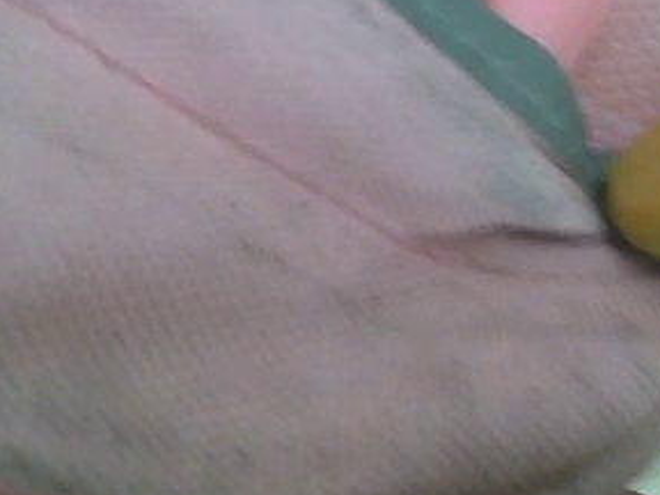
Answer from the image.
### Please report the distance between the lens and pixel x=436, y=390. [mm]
63mm

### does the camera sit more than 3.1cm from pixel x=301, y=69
yes

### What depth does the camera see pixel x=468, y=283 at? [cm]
7.0cm

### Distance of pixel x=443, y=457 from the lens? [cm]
6.0cm

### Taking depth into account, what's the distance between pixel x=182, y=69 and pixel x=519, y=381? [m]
0.033m

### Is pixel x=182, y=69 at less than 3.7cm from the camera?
no

